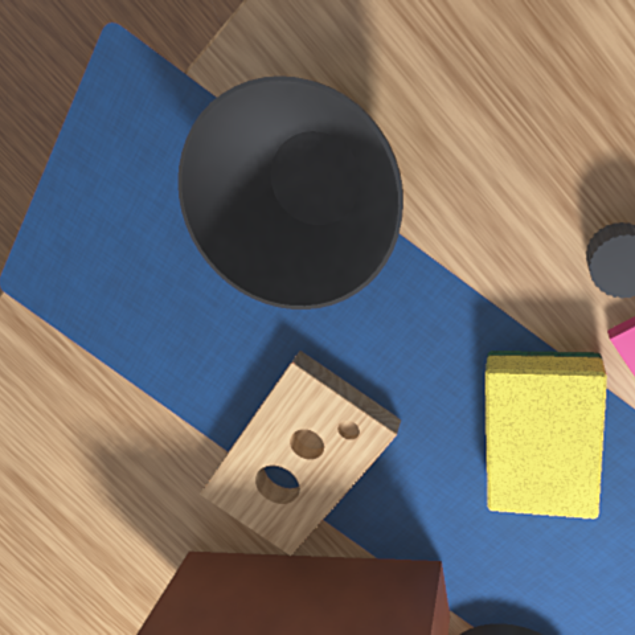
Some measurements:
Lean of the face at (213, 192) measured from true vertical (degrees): 28
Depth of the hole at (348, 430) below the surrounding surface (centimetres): 0.6
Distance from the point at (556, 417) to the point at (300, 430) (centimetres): 16.9
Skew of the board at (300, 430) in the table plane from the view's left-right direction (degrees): 59
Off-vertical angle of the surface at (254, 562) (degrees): 0
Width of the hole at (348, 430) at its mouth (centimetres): 1.5
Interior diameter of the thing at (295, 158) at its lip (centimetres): 11.4
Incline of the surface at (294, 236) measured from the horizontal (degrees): 47
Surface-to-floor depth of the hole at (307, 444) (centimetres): 1.3
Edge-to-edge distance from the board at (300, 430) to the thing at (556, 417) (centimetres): 5.6
